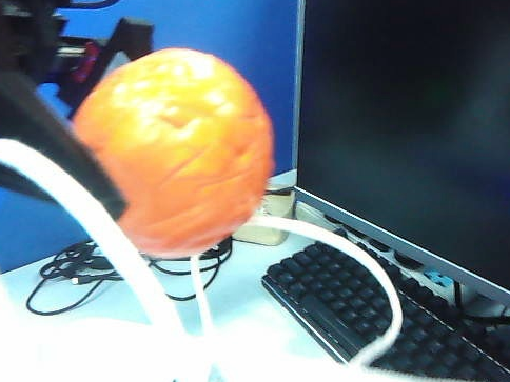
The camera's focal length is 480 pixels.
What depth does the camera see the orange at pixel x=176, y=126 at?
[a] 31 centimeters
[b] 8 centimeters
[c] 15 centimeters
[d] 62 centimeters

[c] 15 centimeters

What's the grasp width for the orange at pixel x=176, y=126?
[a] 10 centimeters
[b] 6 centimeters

[b] 6 centimeters

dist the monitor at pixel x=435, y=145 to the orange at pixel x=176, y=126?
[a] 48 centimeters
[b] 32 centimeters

[b] 32 centimeters

